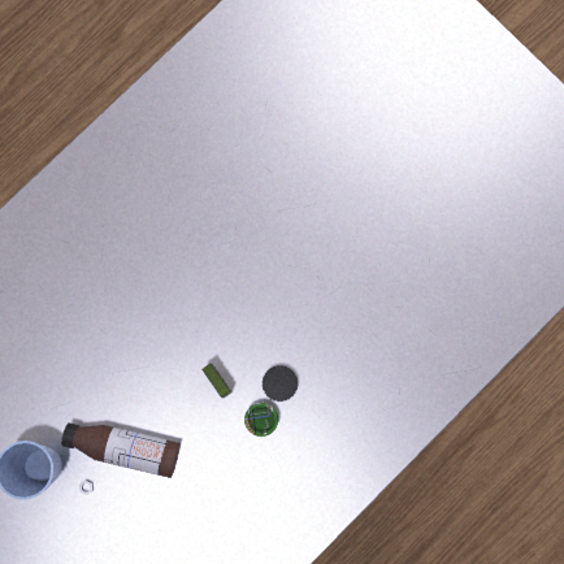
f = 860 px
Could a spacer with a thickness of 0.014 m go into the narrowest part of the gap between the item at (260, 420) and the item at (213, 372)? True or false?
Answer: True.
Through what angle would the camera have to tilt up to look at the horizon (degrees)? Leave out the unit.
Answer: 81
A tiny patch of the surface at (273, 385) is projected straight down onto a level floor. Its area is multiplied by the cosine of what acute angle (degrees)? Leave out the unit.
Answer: 0
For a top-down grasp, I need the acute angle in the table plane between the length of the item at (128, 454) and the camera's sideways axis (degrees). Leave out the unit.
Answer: 13
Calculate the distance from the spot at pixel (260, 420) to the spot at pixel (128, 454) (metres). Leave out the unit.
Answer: 0.169
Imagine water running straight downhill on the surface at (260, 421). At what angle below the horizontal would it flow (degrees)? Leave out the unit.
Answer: 1
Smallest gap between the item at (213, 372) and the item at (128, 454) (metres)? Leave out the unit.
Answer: 0.076
